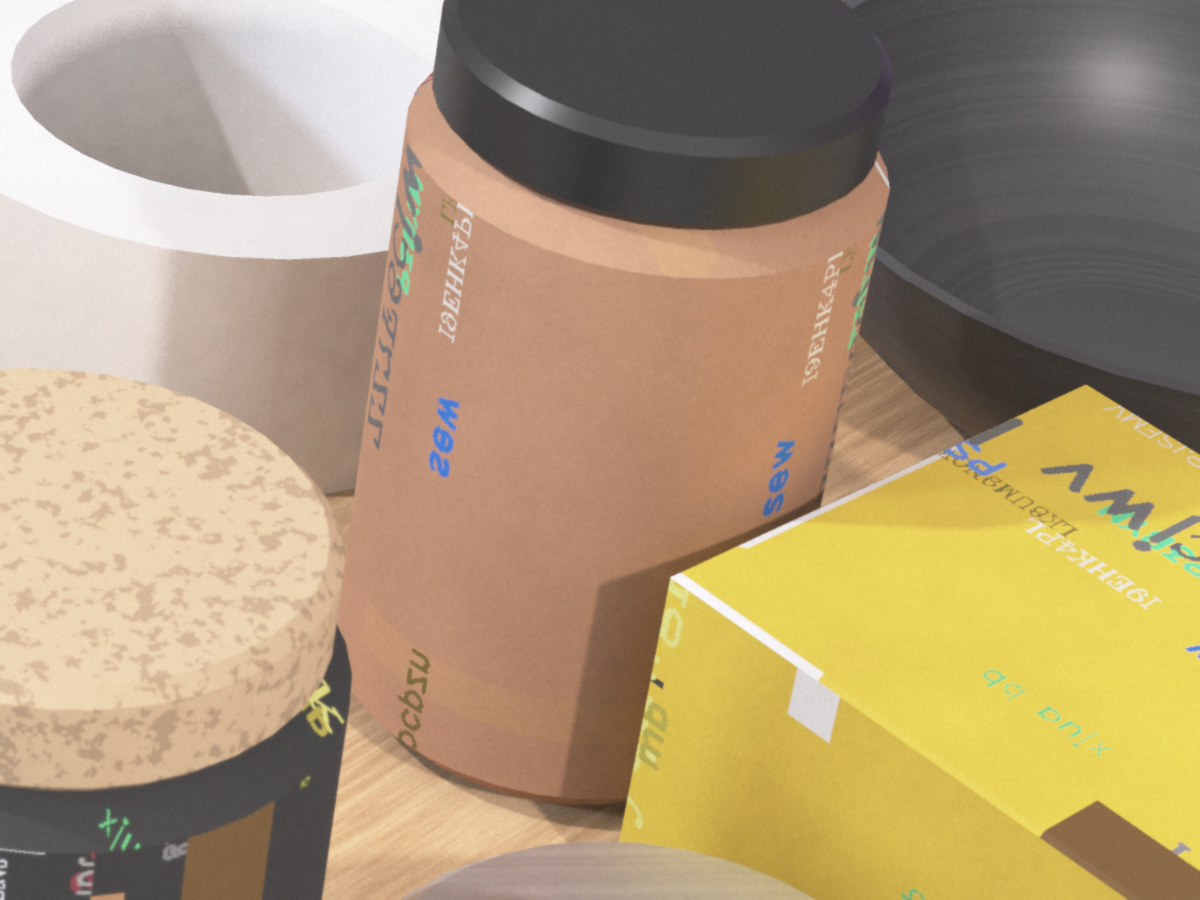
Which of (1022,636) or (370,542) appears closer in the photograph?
(1022,636)

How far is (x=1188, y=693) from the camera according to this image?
55.9 centimetres

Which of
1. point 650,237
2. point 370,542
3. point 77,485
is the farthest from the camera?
point 370,542

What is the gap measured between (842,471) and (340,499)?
9.3 cm

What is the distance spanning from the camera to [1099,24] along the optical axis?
0.779m

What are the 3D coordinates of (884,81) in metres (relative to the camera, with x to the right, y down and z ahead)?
(0.041, -0.053, 0.571)

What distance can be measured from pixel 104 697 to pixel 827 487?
28.3 centimetres

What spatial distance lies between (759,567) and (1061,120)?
0.769 ft

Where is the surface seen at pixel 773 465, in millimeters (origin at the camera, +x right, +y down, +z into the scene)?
(26, 2, 582)

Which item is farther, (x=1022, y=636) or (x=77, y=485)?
(x=1022, y=636)

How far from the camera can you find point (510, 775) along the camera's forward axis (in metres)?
0.604

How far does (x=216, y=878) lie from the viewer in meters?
0.452

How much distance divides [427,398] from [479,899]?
0.082 meters

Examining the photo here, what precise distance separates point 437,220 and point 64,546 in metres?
0.128

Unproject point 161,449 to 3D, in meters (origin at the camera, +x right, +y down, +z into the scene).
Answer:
(-0.053, 0.000, 0.473)

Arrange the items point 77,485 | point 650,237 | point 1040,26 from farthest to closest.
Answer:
1. point 1040,26
2. point 650,237
3. point 77,485

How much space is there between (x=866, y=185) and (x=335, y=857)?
129 mm

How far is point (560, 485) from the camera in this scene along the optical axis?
57.4 cm

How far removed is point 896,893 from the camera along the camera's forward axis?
0.552m

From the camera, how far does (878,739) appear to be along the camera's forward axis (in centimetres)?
54.5

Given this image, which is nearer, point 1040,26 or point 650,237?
point 650,237

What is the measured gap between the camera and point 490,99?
0.555m

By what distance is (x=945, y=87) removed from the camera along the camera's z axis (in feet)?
2.518
